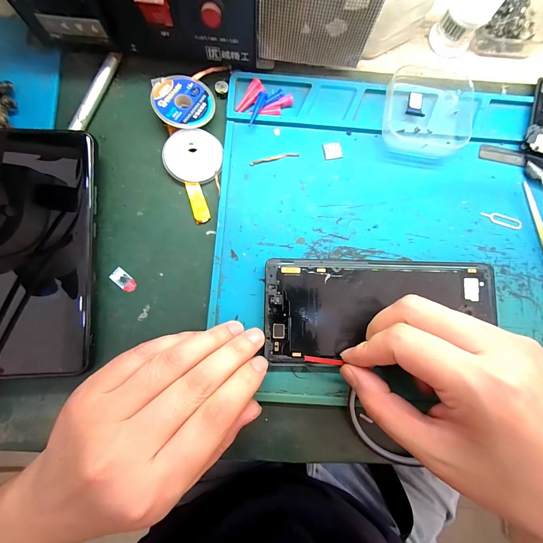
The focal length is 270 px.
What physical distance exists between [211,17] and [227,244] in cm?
14.5

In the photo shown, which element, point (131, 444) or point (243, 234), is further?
point (243, 234)

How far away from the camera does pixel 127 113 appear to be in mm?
211

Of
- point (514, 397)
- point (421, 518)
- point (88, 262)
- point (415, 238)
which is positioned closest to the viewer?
point (514, 397)

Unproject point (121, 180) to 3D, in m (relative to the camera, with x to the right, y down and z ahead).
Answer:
(-0.114, -0.069, 0.202)

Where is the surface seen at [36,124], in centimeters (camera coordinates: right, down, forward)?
(-17.8, -11.2, 20.2)

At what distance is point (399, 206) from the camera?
207mm

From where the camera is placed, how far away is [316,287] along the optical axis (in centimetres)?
18.8

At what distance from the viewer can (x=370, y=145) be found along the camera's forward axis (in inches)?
8.31

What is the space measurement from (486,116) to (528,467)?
24.2cm

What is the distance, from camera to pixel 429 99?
0.698 ft

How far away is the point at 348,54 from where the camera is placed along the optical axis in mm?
203

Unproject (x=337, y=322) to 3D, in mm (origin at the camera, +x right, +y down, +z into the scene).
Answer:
(47, 36, 187)

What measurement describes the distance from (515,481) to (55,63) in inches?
14.94

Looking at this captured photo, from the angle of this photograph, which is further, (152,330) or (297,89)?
(297,89)

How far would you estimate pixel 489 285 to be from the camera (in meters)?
0.191

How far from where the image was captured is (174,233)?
201 millimetres

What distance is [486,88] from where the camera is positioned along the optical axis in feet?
0.743

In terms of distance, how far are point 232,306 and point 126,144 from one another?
5.96 inches

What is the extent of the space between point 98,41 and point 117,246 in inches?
5.67

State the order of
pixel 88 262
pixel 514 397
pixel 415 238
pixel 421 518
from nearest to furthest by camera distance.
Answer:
pixel 514 397, pixel 88 262, pixel 415 238, pixel 421 518

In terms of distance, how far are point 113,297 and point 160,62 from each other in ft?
0.628
